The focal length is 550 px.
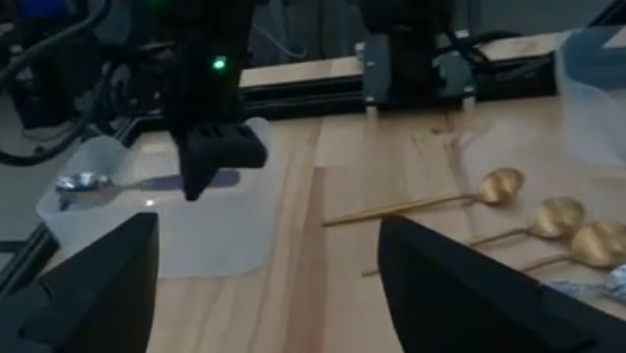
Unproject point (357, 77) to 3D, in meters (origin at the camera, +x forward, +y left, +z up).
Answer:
(0.742, -0.056, 0.133)

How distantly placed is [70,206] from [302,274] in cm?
23.2

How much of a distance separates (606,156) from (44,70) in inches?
115.17

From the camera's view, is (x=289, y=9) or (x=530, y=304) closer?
(x=530, y=304)

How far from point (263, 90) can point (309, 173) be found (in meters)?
0.207

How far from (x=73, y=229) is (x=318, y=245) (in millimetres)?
211

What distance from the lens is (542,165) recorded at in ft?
1.783

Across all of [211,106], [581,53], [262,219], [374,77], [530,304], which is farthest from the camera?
[374,77]

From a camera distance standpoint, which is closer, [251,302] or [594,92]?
[251,302]

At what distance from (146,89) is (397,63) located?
35.1cm

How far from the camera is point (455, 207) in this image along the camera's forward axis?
1.666 feet

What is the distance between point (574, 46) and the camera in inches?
23.48

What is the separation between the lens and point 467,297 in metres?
0.080

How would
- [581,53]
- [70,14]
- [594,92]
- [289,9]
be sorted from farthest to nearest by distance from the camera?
1. [289,9]
2. [70,14]
3. [581,53]
4. [594,92]

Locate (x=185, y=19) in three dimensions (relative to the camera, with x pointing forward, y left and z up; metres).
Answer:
(0.370, 0.089, 0.109)

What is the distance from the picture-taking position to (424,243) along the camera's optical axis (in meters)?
0.095

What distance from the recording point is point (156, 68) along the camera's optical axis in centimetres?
39.0

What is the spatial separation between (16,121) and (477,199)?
10.929 feet

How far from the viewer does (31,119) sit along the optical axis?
2988mm

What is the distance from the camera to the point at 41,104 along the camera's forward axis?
9.605 feet

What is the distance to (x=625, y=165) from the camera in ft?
1.731

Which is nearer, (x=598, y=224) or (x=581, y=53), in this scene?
(x=598, y=224)

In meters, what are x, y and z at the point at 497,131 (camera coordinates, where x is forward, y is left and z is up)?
(0.604, -0.189, 0.048)
